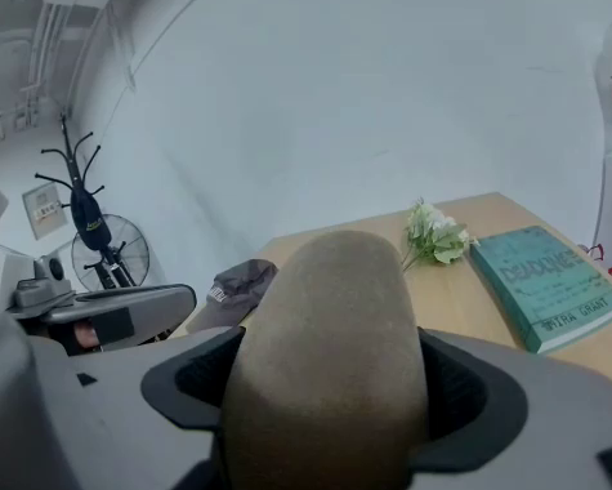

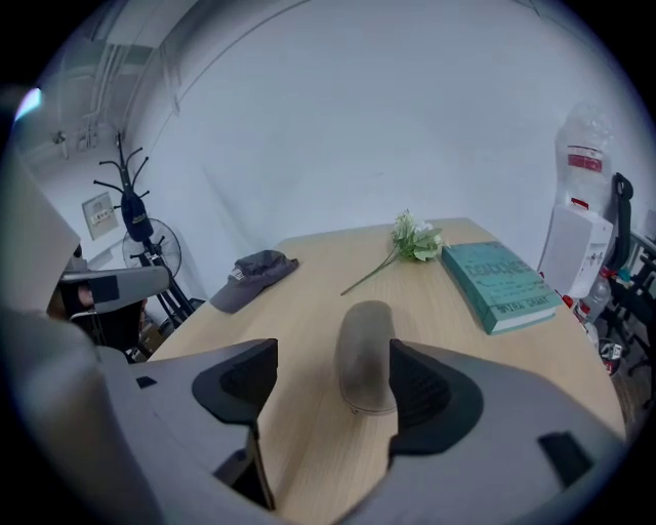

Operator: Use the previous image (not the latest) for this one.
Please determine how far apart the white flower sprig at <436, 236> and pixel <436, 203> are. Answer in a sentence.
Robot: I'd say 44.7 cm.
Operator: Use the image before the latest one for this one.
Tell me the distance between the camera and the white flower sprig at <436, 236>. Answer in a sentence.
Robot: It's roughly 34.6 cm from the lens.
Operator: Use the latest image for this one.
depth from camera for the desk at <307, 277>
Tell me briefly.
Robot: Looks like 49.0 cm.
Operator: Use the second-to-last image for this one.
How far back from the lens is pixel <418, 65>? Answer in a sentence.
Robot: I'd estimate 46.7 cm.
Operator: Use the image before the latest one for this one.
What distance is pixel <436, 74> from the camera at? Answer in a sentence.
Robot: It's about 45.9 cm away.
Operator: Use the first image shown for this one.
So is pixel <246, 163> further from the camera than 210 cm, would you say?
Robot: No.
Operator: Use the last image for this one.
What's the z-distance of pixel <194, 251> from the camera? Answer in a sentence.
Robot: The camera is 144.0 cm from pixel <194, 251>.
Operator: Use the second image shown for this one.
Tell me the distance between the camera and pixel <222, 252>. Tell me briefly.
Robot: Close to 127.6 cm.
